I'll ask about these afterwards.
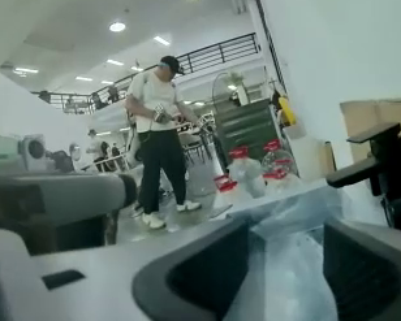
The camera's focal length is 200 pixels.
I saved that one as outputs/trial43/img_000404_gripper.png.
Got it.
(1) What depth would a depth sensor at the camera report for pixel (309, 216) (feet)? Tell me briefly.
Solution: 1.7 feet, roughly.
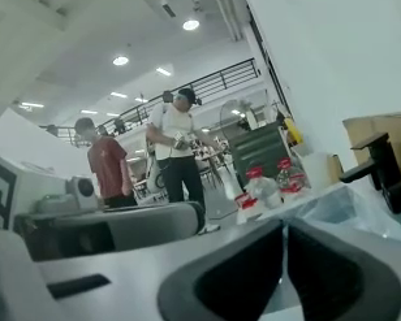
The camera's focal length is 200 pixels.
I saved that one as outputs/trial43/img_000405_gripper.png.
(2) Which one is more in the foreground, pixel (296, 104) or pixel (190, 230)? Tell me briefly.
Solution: Pixel (190, 230), by the look of it.
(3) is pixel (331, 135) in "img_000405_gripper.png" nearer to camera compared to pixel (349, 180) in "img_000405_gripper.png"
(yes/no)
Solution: no
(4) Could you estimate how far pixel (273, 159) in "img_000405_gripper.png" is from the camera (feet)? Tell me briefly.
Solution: Close to 5.0 feet.
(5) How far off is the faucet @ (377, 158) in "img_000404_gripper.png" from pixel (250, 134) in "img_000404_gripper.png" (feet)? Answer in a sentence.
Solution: I'd say 4.0 feet.
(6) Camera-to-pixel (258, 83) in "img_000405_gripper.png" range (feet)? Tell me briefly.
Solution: 17.5 feet from the camera.
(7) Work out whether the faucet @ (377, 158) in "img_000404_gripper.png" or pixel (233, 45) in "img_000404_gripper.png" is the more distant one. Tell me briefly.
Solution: pixel (233, 45) in "img_000404_gripper.png"
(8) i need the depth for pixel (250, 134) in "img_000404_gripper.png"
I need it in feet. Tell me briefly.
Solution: Maybe 4.8 feet.
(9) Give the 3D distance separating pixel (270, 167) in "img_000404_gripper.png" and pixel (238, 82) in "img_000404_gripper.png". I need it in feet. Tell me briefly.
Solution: approx 2.9 feet
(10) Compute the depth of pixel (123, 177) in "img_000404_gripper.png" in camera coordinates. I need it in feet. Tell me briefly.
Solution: Around 0.5 feet.
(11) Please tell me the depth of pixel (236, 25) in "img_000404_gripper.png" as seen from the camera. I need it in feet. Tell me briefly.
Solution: Depth: 16.6 feet.
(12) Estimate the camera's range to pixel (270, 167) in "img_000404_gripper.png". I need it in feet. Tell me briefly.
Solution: 3.8 feet, roughly.
